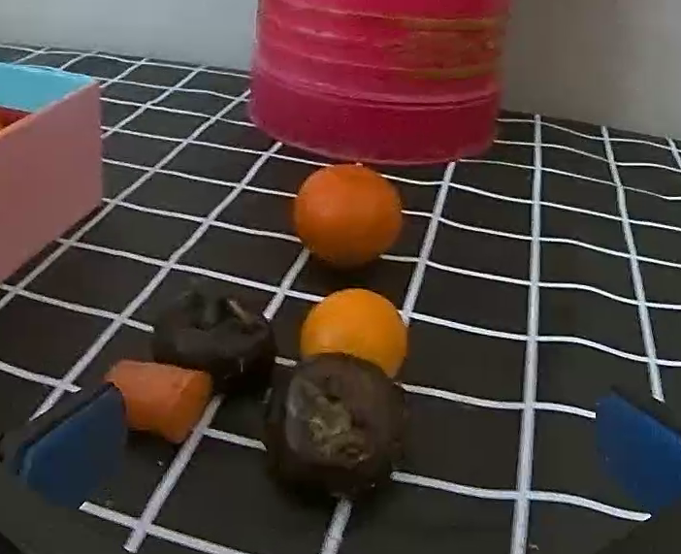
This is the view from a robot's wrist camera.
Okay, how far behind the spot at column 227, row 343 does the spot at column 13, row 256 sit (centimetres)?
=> roughly 4.6 cm
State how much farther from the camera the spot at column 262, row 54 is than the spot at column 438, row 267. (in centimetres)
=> roughly 10.1 cm
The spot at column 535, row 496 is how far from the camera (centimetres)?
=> roughly 19.1 cm
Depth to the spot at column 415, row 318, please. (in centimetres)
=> roughly 26.0 cm
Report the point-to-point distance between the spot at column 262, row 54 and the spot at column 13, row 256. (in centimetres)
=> roughly 19.8 cm
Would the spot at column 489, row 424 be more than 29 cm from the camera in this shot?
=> nope
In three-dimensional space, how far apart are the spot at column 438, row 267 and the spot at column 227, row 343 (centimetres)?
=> roughly 11.2 cm
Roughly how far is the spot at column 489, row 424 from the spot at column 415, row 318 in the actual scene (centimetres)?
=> roughly 5.7 cm
